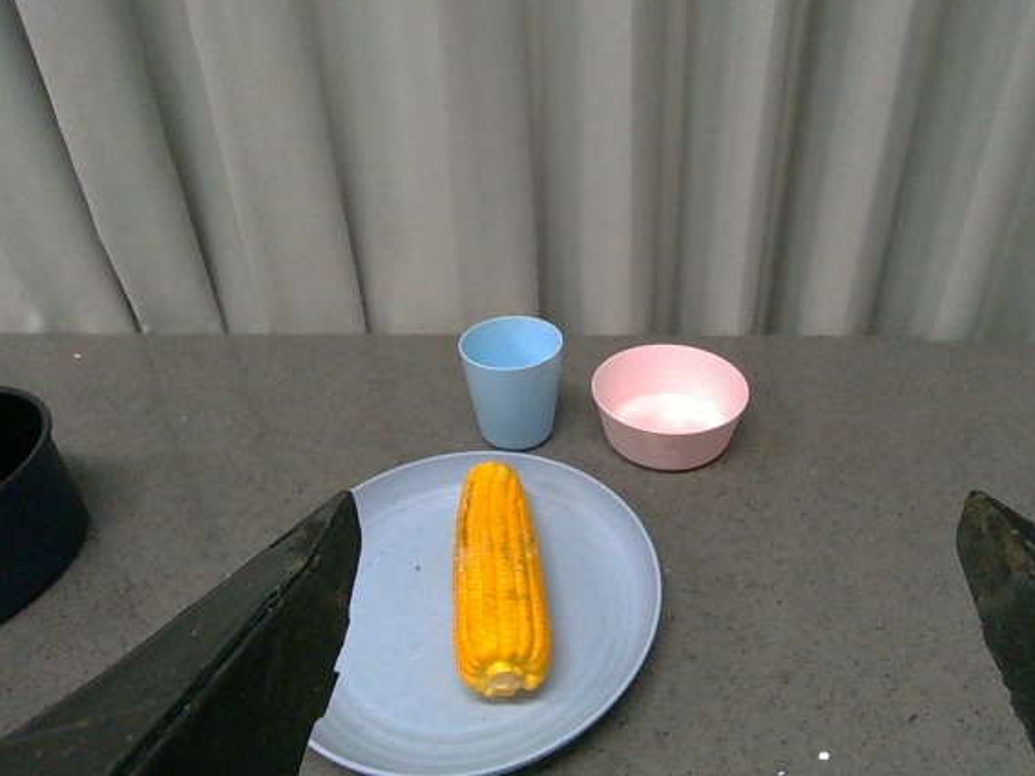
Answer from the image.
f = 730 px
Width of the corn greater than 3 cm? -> yes
